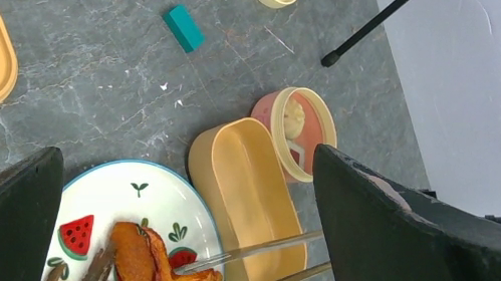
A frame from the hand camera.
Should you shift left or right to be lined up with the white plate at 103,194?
From what I can see, left.
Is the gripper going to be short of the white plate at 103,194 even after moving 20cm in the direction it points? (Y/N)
N
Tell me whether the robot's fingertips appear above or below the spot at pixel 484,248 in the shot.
The robot's fingertips appear above the spot at pixel 484,248 in the shot.
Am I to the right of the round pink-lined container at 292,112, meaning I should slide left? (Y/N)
N
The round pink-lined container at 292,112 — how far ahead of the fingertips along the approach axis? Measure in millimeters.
Around 245mm forward.
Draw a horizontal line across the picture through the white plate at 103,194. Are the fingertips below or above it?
In the picture, the fingertips are above the white plate at 103,194.
